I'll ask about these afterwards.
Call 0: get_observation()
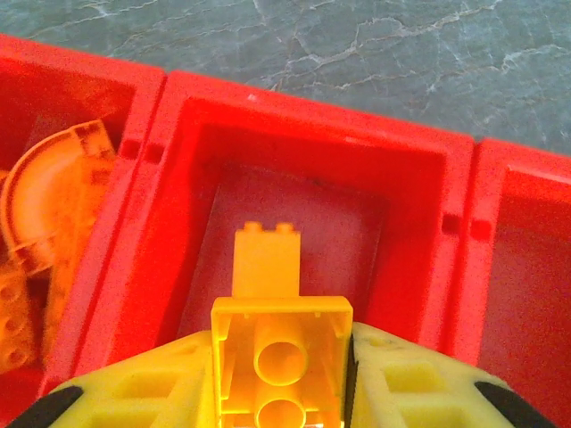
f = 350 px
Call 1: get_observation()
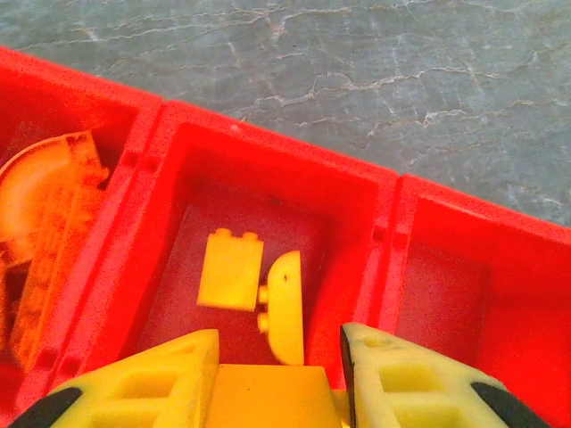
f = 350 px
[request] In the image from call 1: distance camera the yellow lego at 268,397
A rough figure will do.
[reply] approximately 7 centimetres
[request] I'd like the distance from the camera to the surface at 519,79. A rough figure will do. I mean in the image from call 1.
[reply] approximately 30 centimetres
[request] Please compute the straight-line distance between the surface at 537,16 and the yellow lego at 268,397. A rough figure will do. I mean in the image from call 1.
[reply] approximately 41 centimetres
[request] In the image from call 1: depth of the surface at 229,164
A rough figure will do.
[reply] approximately 20 centimetres
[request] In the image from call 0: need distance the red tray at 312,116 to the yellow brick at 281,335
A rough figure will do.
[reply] approximately 8 centimetres
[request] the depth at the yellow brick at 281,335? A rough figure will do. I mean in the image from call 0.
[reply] approximately 8 centimetres
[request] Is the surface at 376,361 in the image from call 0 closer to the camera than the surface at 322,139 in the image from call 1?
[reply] yes
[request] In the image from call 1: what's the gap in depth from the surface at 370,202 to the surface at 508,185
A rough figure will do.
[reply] approximately 10 centimetres
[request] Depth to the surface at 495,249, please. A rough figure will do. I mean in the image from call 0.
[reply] approximately 20 centimetres
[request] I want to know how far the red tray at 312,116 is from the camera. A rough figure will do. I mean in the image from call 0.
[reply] approximately 13 centimetres
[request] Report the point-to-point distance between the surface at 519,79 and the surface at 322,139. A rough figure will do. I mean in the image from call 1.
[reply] approximately 19 centimetres
